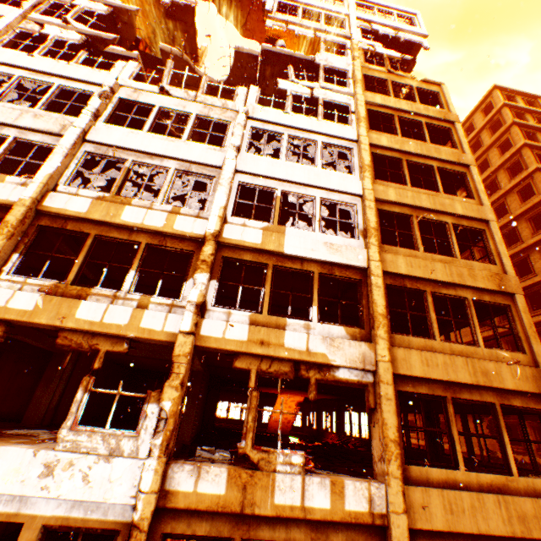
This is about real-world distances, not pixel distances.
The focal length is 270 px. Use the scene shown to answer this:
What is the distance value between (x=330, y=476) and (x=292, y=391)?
12.5 metres

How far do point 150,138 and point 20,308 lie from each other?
647cm

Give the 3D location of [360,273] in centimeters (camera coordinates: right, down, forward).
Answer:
(277, 9, 832)

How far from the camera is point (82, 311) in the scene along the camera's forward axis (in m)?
6.41

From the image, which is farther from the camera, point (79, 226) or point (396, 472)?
point (79, 226)

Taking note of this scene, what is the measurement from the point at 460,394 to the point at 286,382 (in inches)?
318

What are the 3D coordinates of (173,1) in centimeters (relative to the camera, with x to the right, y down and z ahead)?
(-514, -1429, 1436)

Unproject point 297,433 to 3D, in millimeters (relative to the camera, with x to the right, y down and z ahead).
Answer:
(2431, 14400, 23938)

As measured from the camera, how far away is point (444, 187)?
1277cm

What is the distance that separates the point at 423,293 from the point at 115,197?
32.5ft

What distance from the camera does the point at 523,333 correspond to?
27.1 ft

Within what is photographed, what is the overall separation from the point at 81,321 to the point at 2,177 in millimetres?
5350

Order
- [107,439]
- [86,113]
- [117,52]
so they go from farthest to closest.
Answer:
[117,52], [86,113], [107,439]

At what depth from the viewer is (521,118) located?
1058 inches

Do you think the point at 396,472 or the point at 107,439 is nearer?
the point at 107,439

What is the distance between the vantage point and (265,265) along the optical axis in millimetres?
7984

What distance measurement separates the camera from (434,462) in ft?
20.8

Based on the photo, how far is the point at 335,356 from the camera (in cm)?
689

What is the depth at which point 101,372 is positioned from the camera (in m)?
12.8

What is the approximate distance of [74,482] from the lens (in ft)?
16.5

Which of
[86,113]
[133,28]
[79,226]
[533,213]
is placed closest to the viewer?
[79,226]

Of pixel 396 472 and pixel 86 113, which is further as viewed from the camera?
pixel 86 113

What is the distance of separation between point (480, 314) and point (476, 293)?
5.99 ft
